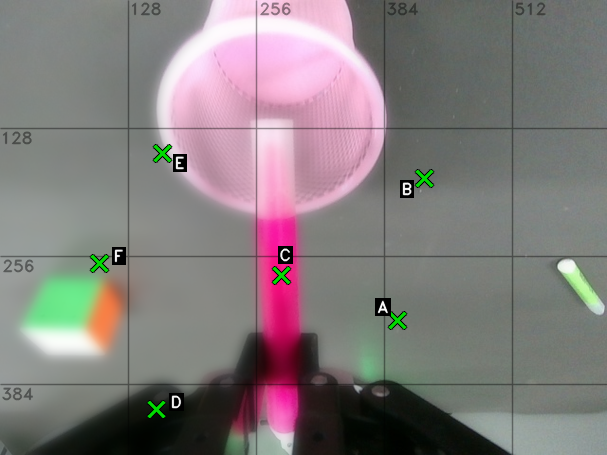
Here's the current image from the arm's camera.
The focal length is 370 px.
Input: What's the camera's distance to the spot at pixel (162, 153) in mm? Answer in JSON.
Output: {"estimate_mm": 270}
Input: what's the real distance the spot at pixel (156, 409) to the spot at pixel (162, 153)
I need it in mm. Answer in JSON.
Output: {"estimate_mm": 209}
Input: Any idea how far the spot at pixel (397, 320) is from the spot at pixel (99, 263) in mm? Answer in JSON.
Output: {"estimate_mm": 353}
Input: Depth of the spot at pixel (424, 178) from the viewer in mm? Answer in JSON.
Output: {"estimate_mm": 292}
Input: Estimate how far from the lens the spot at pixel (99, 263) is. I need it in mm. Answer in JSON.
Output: {"estimate_mm": 370}
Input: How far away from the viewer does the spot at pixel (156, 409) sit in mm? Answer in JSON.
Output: {"estimate_mm": 103}
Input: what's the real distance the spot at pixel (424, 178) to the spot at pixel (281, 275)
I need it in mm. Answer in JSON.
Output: {"estimate_mm": 197}
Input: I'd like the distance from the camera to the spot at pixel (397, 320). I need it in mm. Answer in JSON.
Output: {"estimate_mm": 472}
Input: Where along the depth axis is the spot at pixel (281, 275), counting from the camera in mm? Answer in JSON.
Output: {"estimate_mm": 135}
